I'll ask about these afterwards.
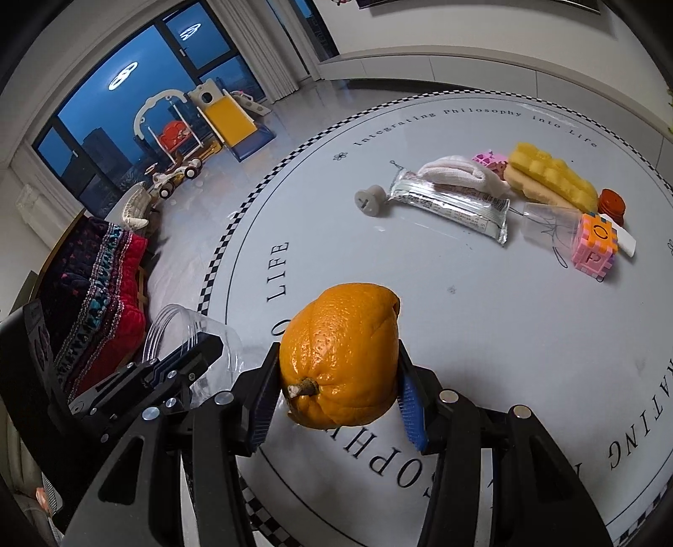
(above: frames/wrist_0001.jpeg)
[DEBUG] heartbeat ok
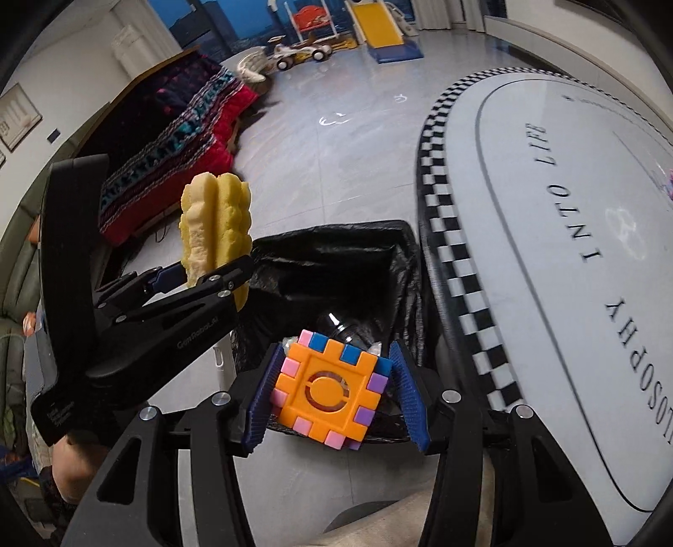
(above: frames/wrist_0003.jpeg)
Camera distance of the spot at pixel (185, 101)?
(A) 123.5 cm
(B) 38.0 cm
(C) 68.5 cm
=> C
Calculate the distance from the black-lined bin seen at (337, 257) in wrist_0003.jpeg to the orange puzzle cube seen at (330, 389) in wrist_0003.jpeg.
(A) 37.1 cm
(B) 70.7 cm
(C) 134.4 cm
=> A
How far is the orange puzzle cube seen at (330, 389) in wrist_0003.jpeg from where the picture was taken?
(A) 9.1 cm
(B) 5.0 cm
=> A
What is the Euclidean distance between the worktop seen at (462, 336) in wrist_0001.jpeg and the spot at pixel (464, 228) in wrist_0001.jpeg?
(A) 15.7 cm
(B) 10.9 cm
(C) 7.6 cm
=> B
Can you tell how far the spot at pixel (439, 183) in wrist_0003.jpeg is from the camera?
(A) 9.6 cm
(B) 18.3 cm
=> B
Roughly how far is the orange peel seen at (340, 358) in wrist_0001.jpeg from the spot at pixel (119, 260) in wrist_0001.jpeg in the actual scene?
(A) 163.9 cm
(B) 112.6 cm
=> A
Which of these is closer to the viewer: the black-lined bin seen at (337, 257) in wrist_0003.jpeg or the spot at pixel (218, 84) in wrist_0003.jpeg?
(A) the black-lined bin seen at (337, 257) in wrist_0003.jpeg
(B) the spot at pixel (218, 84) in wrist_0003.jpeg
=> A
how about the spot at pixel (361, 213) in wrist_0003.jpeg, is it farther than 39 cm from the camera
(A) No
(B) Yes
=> B
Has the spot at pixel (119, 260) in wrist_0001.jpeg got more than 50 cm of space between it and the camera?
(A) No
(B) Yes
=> B
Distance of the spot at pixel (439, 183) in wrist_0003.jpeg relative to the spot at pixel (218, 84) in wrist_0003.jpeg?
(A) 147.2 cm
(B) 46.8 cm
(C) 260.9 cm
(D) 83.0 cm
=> A
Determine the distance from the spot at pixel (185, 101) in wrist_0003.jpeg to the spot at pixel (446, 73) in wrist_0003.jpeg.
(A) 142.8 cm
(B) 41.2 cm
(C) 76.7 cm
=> A
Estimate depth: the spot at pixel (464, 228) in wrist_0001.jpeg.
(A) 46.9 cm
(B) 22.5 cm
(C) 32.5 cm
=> B
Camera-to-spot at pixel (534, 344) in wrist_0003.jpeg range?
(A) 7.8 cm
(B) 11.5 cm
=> B
